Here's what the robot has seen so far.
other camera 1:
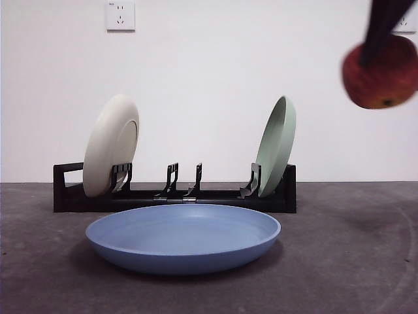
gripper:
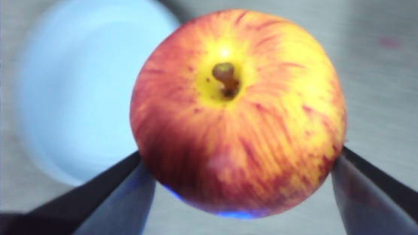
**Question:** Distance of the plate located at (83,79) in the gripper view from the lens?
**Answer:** I'd estimate 377 millimeters.

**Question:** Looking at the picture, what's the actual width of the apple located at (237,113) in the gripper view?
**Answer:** Best guess: 68 millimeters.

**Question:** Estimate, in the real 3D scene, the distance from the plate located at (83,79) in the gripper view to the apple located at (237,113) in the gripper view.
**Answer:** Estimated: 334 millimeters.

